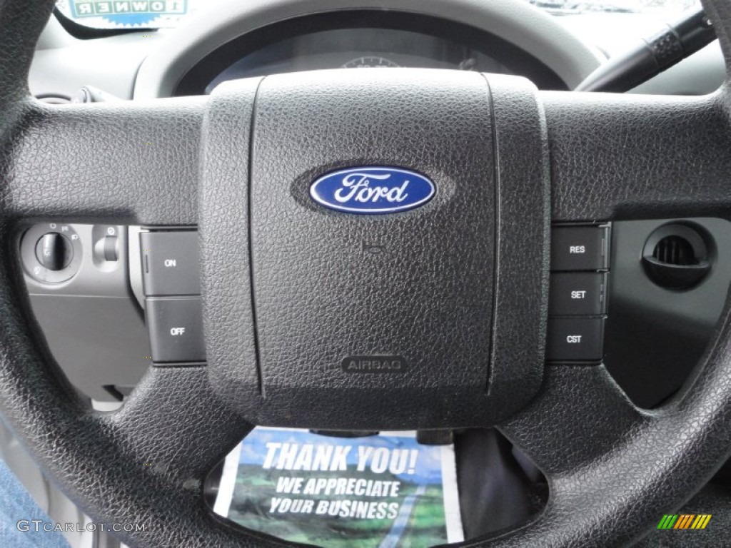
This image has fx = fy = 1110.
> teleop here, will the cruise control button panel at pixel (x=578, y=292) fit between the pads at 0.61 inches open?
nope
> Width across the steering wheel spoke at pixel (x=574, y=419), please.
Just about 2.3 inches.
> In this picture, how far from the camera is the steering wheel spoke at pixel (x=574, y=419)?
Roughly 21.7 inches from the viewpoint.
